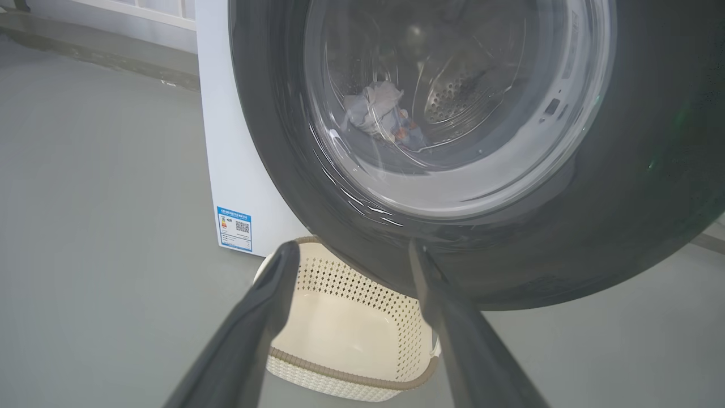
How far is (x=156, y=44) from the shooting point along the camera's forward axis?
1.048 meters

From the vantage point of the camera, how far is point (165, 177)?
0.711 metres

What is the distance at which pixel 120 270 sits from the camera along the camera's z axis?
492 mm

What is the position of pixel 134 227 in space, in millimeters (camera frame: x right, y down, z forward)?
(-480, 62, 570)

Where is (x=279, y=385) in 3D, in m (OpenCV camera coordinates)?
(-0.130, 0.291, 0.425)

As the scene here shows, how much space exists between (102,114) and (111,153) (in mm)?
219

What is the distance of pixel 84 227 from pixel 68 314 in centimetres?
19.8

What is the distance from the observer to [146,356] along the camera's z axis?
1.321 feet

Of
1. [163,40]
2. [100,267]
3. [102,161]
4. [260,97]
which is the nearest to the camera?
[260,97]

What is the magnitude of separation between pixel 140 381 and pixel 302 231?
1.035 feet

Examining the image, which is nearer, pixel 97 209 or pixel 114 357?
pixel 114 357

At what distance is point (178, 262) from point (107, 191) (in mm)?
280

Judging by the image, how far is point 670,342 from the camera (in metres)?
0.691

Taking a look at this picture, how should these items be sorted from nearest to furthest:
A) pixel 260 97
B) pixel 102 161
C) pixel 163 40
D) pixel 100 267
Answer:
pixel 260 97 < pixel 100 267 < pixel 102 161 < pixel 163 40

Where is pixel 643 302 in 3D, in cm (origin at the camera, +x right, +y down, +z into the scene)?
(84.3, 31.3, 79.8)

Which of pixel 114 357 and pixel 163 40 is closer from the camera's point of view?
pixel 114 357

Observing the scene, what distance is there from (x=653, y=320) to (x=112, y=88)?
73.54 inches

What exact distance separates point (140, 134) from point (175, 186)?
0.886 ft

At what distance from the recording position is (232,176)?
459 mm

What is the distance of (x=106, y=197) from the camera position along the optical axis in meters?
0.605

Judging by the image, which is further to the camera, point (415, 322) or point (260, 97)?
point (415, 322)

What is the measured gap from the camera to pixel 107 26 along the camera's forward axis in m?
1.024

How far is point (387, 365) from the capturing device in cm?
49.0
